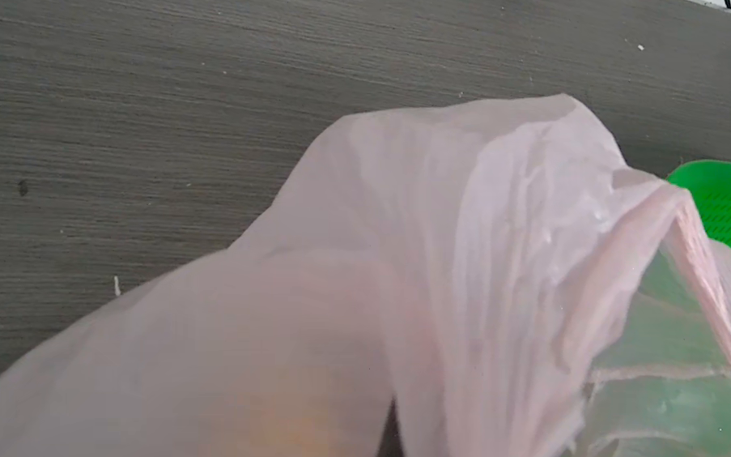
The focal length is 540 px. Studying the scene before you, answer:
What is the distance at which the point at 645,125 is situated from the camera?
1.629 feet

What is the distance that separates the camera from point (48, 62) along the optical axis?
34.5cm

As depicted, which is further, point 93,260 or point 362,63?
point 362,63

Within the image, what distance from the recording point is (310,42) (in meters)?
0.41

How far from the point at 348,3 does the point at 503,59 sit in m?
0.15

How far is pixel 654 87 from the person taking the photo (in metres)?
0.53

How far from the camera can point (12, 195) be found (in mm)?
312

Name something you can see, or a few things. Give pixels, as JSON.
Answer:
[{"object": "pale pink plastic bag", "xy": [469, 230]}]

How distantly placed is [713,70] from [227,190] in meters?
0.56

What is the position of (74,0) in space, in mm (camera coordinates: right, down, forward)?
(-194, -145, 366)

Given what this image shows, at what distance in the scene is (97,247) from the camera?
315mm

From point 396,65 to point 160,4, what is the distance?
0.18 metres

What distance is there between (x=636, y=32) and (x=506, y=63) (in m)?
0.21

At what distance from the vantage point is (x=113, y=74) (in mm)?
354

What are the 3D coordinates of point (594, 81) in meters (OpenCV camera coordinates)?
(0.227, -0.135, 0.501)

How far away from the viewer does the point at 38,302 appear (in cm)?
29.8

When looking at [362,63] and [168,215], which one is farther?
[362,63]
